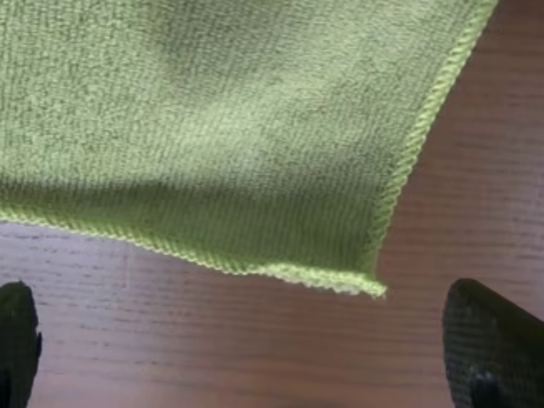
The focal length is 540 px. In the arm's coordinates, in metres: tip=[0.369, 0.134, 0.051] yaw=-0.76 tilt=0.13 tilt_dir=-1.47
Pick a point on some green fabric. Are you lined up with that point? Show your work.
Green fabric: pixel (113, 32)
Spot straight below the gripper: (213, 145)
Gap right in the picture ≈ -0.024 m
Gap up in the picture ≈ 0.032 m
Picture right, in the arm's axes = (cos(yaw), sin(yaw)) = (cos(-0.76), sin(-0.76)) = (0.725, -0.689)
Picture up, in the arm's axes = (-sin(yaw), cos(yaw)) = (0.689, 0.725)
Move = gap right × picture right + gap up × picture up = -0.024 × (0.725, -0.689) + 0.032 × (0.689, 0.725) = (0.005, 0.040) m
Goal = tip + move = (0.369, 0.134) + (0.005, 0.040) = (0.374, 0.174) m
Distance to move = √(0.005² + 0.040²) = 0.040 m
Lined up (within 0.02 m)? 0.040 ≥ 0.02, so no
